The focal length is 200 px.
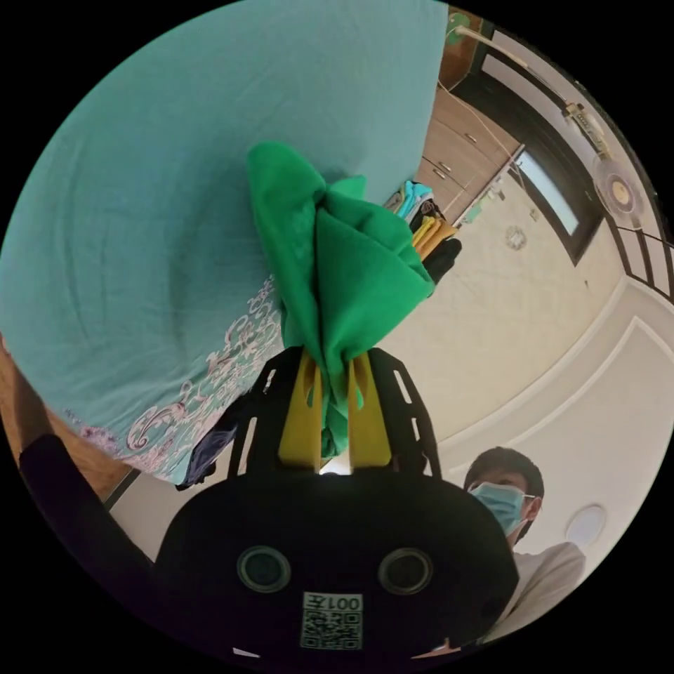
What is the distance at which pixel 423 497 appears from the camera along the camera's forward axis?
0.04 metres

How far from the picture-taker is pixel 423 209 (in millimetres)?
426

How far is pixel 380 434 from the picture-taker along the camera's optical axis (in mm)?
70

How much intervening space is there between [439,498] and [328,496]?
0.108ft

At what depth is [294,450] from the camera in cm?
6.4

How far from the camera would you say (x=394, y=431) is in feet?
0.23

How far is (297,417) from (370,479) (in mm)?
38

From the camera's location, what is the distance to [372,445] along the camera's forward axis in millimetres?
67

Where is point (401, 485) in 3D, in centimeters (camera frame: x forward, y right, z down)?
(4.8, 1.8, 4.2)

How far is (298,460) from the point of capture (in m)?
0.06

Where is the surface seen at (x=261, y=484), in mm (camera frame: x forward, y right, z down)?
(48, -24, 42)

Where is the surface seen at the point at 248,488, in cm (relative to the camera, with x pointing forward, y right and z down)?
(4.6, -2.7, 4.3)

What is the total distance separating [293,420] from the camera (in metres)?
0.07

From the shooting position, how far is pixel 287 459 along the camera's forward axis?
2.41 inches
